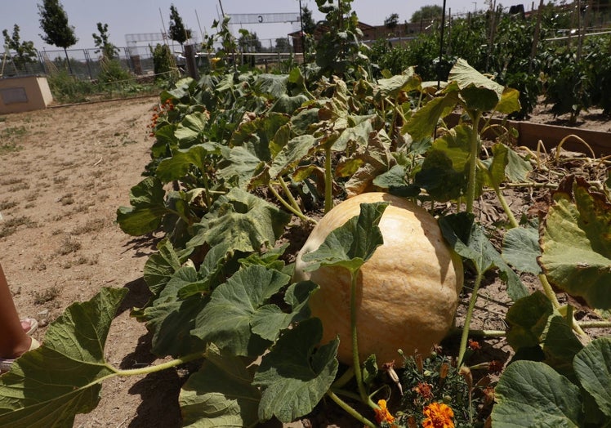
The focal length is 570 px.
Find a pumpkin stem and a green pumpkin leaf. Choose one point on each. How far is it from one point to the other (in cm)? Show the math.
Pumpkin stem: pixel (355, 340), depth ≈ 155.6 cm
Green pumpkin leaf: pixel (296, 372), depth ≈ 150.3 cm
Gap in the image plane ≈ 17.5 cm
Depth gap = 155.6 − 150.3 = 5.3 cm
Distance = √(gap in the image plane² + depth gap²) = √(17.5² + 5.3²) = 18.3 cm
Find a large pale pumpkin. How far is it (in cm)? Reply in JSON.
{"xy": [388, 283], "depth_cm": 171.8}
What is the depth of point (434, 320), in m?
1.713
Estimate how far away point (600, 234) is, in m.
1.427
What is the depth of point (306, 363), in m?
1.529
